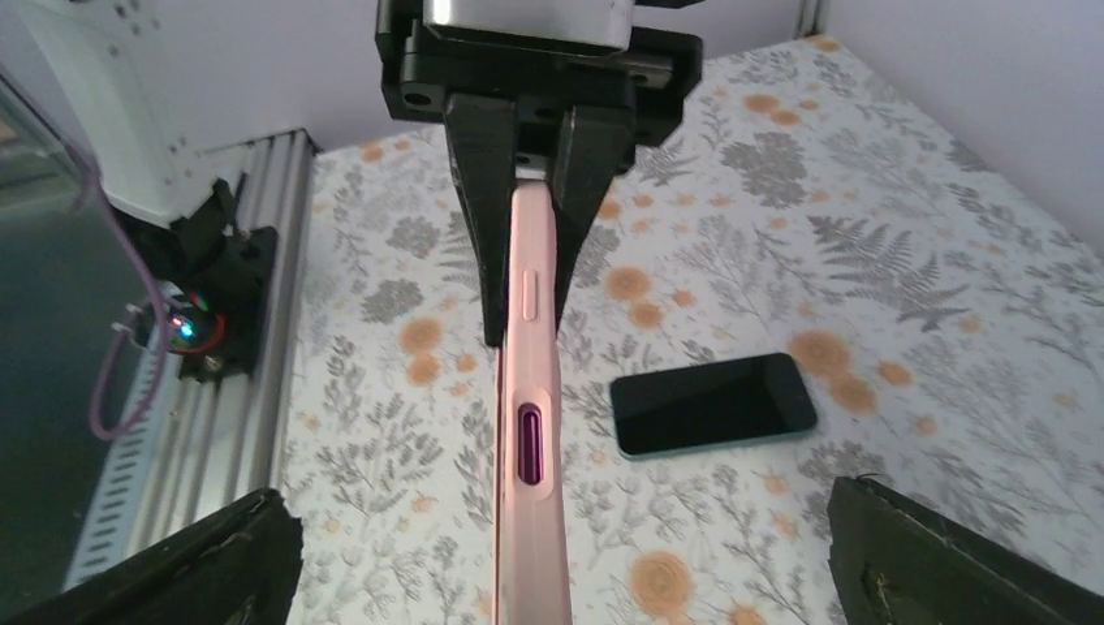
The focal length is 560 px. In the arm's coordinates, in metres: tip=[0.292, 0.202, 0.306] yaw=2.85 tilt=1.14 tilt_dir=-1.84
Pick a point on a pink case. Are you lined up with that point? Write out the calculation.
Pink case: at (530, 543)
Going straight down, the gripper lands at: (572, 550)
Gap right in the picture ~ -0.009 m
Gap up in the picture ~ 0.001 m
Picture right, in the arm's axes = (cos(yaw), sin(yaw)) = (cos(2.85), sin(2.85)) = (-0.958, 0.287)
Picture up, in the arm's axes = (-sin(yaw), cos(yaw)) = (-0.287, -0.958)
Move = gap right * picture right + gap up * picture up = -0.009 * (-0.958, 0.287) + 0.001 * (-0.287, -0.958) = (0.008, -0.004) m
New position = tip + move = (0.292, 0.202) + (0.008, -0.004) = (0.300, 0.198) m
Length of the move = sqrt(0.008**2 + (-0.004)**2) = 0.009 m
Lined up (within 0.02 m)? 0.009 < 0.02, so yes
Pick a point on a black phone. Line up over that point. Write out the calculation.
Black phone: at (725, 402)
Going straight down, the gripper lands at: (572, 550)
Gap right in the picture ~ 0.098 m
Gap up in the picture ~ 0.187 m
Picture right, in the arm's axes = (cos(yaw), sin(yaw)) = (cos(2.85), sin(2.85)) = (-0.958, 0.287)
Picture up, in the arm's axes = (-sin(yaw), cos(yaw)) = (-0.287, -0.958)
Move = gap right * picture right + gap up * picture up = 0.098 * (-0.958, 0.287) + 0.187 * (-0.287, -0.958) = (-0.148, -0.151) m
New position = tip + move = (0.292, 0.202) + (-0.148, -0.151) = (0.144, 0.051) m
Length of the move = sqrt((-0.148)**2 + (-0.151)**2) = 0.211 m
Lined up to begin with (within 0.02 m)? 0.211 >= 0.02, so no
